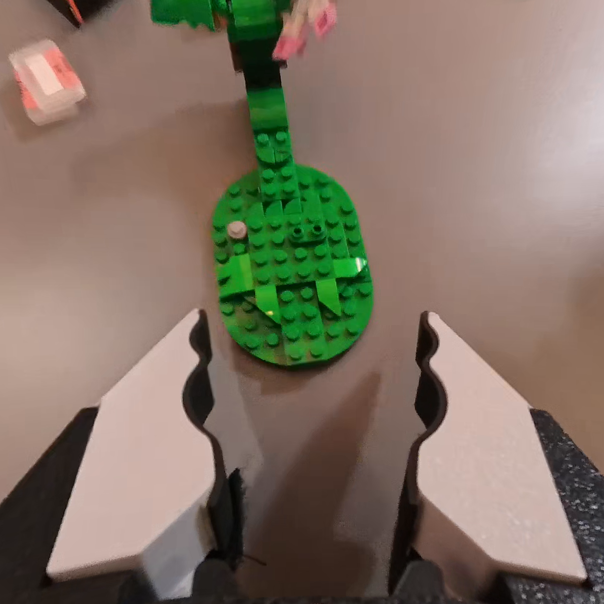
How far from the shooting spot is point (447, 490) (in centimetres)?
6.7

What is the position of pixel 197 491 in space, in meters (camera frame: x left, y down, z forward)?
(0.018, 0.034, 0.068)

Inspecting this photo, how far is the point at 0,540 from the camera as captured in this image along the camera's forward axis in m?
0.060

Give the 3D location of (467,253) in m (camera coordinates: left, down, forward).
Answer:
(-0.073, -0.019, 0.179)

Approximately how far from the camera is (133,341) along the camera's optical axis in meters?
0.165

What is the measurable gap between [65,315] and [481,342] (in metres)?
0.171

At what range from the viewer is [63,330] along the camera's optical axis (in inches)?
6.57

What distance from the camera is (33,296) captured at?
0.173m

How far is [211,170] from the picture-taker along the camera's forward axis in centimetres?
19.9

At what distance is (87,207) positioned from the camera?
0.625 ft

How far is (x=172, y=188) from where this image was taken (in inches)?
7.65

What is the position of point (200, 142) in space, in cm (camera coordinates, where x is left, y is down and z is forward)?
(4.7, -7.2, 20.5)

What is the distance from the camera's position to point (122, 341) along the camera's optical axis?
16.5 cm
